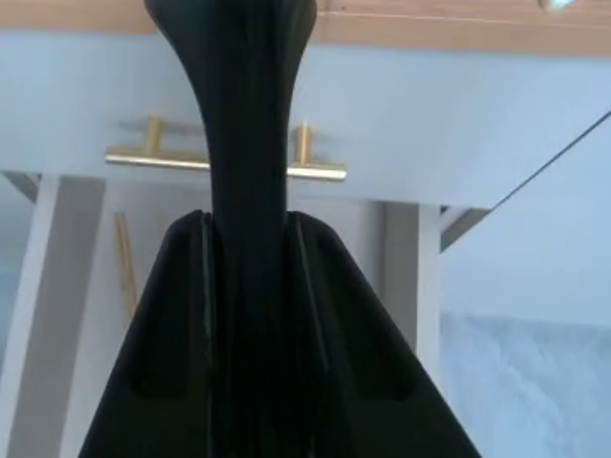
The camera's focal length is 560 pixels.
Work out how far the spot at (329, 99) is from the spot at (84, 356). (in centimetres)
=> 41.7
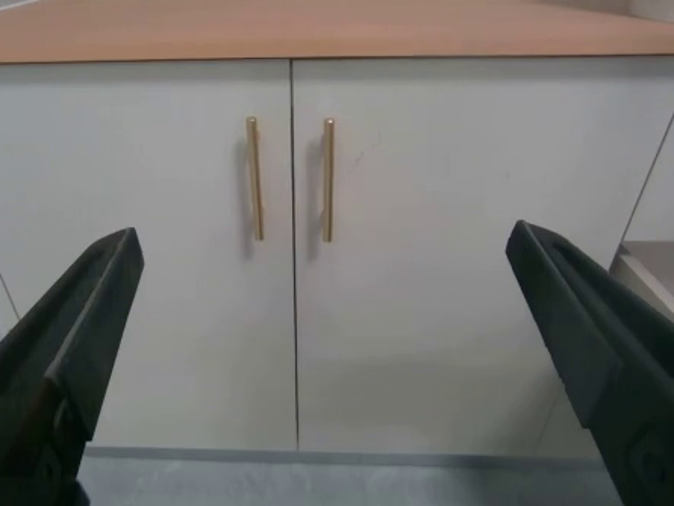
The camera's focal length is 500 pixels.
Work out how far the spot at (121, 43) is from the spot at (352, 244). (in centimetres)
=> 32.5
